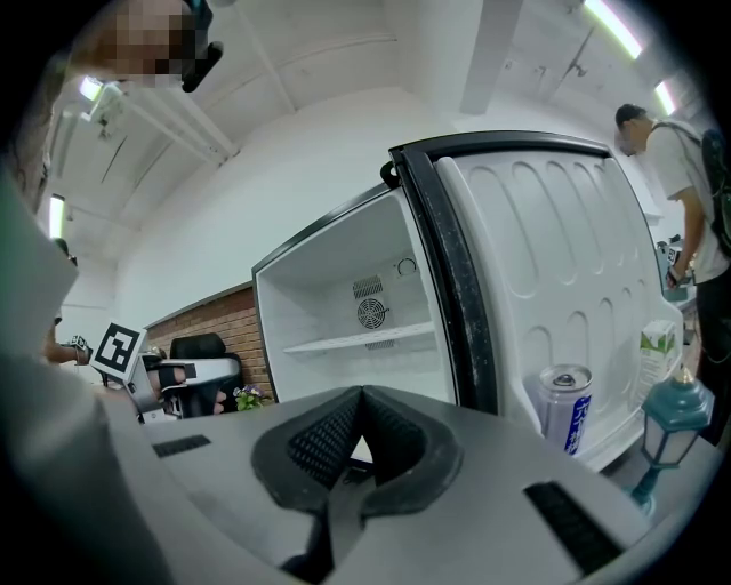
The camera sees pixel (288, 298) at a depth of 43.4cm.
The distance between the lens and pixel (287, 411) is 6.6cm.
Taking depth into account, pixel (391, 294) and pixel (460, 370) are 30.1cm apart.
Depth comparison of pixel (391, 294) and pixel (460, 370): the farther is pixel (391, 294).
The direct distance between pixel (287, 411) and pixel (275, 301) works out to 38.7cm.
